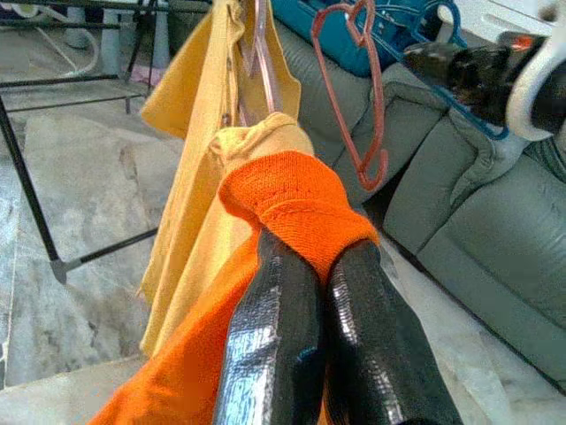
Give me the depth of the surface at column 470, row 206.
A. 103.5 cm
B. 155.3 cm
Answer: A
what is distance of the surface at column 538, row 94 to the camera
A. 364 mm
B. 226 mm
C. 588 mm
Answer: B
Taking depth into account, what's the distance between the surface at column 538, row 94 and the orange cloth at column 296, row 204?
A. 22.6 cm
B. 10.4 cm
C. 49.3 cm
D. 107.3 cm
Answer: A
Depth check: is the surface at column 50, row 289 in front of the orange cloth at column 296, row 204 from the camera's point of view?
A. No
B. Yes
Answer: A
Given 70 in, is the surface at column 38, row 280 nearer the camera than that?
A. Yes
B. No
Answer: A
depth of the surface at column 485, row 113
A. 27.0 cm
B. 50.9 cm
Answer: A
